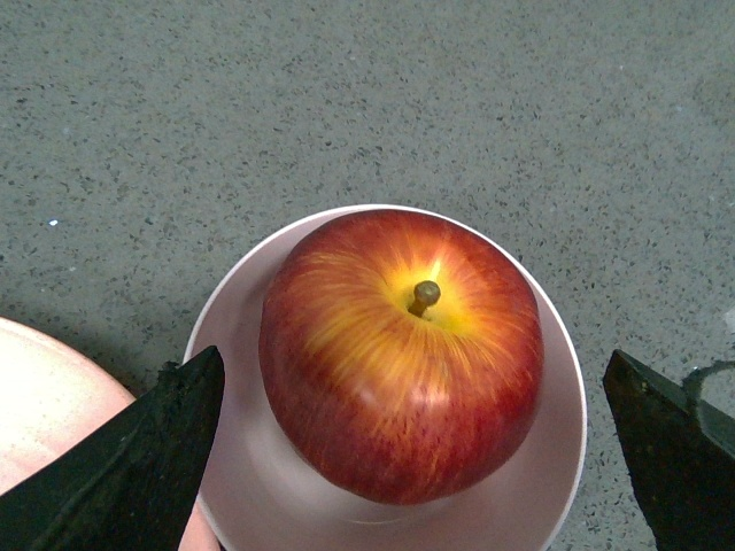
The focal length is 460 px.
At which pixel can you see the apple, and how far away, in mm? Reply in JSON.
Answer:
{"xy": [402, 356], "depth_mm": 98}

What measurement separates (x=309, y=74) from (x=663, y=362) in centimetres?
21.7

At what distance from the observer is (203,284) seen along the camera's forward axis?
182mm

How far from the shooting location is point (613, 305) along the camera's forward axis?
20.6 centimetres

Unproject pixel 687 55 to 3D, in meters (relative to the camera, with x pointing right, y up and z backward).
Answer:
(0.203, 0.144, -0.288)

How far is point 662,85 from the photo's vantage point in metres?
0.273

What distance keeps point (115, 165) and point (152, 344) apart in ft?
0.280

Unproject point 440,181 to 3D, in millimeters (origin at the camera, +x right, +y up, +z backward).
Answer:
(35, 48, -219)

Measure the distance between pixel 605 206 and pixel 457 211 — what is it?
0.079m

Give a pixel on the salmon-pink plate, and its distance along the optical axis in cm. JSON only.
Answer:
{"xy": [46, 402], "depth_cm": 14.1}

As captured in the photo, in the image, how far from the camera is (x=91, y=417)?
0.138 meters

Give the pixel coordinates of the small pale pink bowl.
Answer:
[551, 379]

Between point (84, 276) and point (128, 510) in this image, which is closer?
point (128, 510)

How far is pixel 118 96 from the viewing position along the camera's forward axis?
0.699ft

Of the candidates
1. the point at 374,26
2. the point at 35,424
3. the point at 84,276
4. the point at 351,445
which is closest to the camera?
the point at 351,445

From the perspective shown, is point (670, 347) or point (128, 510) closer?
point (128, 510)

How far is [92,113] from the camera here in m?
0.207

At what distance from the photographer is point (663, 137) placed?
25.5cm

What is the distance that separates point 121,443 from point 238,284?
2.71 inches

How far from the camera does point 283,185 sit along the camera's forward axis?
20.7 centimetres
